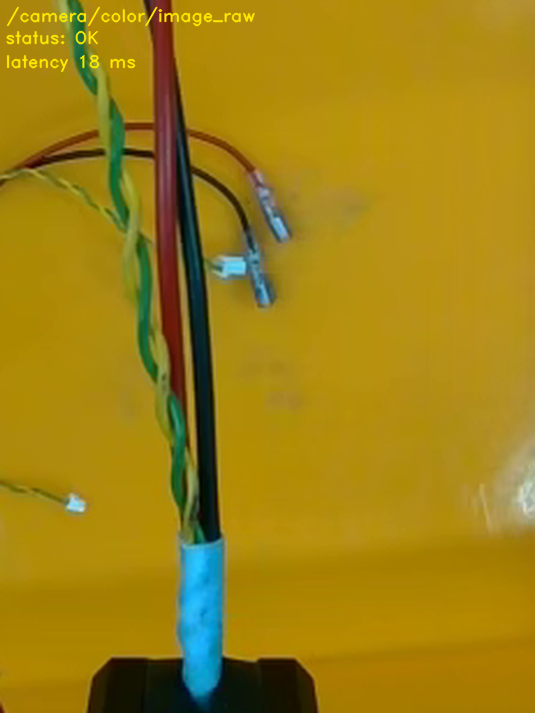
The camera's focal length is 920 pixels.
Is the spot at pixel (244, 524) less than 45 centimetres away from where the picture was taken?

Yes

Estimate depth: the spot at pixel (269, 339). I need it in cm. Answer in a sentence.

That's 27.5 centimetres.

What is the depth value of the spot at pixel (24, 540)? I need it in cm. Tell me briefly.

29.4 centimetres, roughly.

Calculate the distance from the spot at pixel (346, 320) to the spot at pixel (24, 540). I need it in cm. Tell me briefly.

12.3 centimetres or so.

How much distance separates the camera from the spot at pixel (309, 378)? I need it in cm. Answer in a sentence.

I'd estimate 28.2 centimetres.

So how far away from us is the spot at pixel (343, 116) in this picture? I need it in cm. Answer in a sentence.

The depth is 25.1 centimetres.

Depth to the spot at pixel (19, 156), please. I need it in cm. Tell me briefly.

About 24.5 centimetres from the camera.

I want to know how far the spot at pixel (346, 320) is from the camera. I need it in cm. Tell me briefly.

About 27.6 centimetres.

